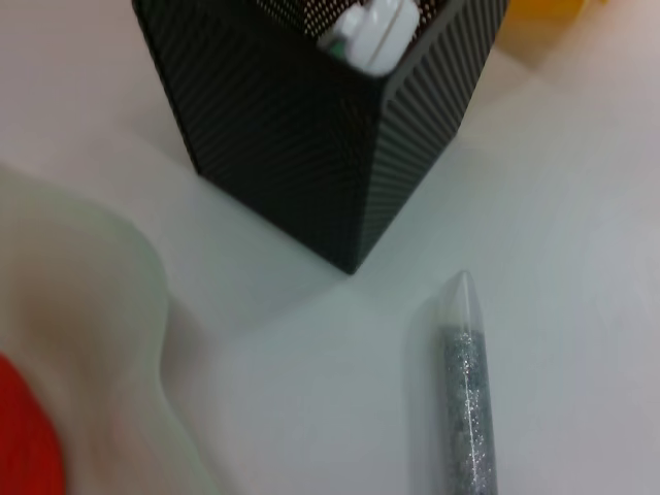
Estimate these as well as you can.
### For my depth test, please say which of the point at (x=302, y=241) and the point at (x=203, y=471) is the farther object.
the point at (x=302, y=241)

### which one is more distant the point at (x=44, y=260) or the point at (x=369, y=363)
the point at (x=369, y=363)

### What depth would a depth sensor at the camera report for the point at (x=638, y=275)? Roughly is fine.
0.22 m

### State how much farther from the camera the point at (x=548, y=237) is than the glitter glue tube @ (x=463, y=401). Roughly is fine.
0.03 m

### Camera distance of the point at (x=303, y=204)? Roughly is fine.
0.19 m

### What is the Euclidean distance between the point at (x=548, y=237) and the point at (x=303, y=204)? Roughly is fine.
0.09 m

